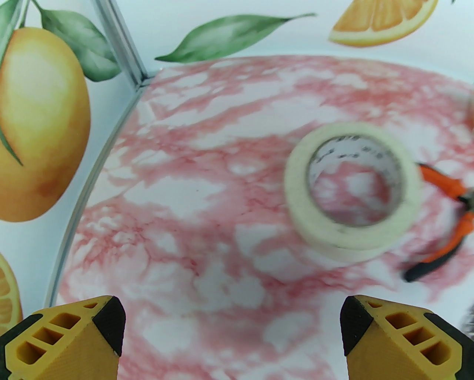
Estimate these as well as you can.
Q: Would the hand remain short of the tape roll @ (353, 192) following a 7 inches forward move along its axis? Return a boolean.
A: false
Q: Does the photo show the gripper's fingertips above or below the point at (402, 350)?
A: above
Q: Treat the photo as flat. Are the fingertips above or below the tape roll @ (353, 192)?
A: below
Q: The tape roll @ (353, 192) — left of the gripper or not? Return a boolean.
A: false
